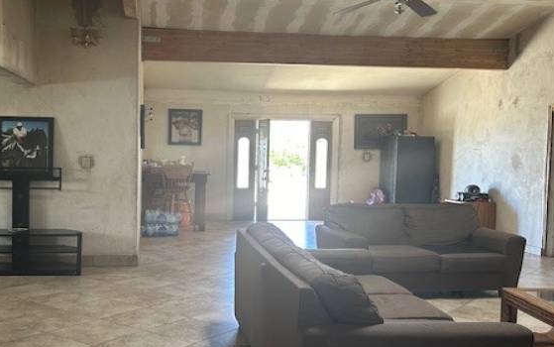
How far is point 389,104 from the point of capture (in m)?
11.0

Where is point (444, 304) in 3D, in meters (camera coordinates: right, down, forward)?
(1.43, 1.13, 4.90)

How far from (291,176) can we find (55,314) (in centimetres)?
1080

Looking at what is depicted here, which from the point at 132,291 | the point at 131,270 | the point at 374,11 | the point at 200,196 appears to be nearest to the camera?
the point at 132,291

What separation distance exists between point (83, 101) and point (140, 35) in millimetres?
992

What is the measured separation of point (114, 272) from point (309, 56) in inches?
154

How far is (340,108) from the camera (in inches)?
425

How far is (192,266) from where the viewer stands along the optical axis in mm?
6194

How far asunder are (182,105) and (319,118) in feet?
8.59

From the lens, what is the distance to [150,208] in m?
9.00

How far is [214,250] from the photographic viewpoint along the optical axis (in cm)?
723

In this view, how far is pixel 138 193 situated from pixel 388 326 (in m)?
4.22

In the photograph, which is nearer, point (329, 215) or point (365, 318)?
point (365, 318)

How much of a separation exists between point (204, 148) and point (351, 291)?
7910 mm

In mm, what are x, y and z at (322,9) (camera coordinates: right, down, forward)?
(552, -2013, 6913)

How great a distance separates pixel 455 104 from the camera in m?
9.86

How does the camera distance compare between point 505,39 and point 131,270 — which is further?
point 505,39

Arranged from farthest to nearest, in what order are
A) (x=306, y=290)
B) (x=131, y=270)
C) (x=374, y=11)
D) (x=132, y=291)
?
1. (x=374, y=11)
2. (x=131, y=270)
3. (x=132, y=291)
4. (x=306, y=290)

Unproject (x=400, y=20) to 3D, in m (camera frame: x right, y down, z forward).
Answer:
(1.60, -2.00, 7.42)

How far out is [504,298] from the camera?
406 cm

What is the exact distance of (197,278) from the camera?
5.63 metres

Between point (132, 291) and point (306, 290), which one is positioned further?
point (132, 291)

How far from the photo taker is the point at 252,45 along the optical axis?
7498 mm
